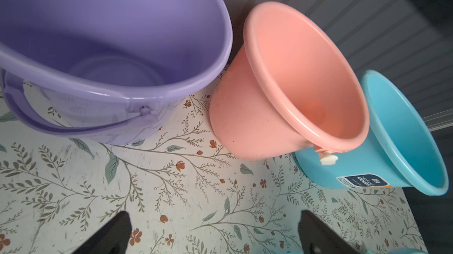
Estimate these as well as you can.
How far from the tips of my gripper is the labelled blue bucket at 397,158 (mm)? Looks like 297 mm.
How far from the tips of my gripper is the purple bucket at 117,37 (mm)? Looks like 290 mm.
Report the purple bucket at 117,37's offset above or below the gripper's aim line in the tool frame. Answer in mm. Go 74 mm up.
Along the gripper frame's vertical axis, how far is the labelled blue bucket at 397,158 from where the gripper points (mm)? It's 66 mm down in the gripper's frame.
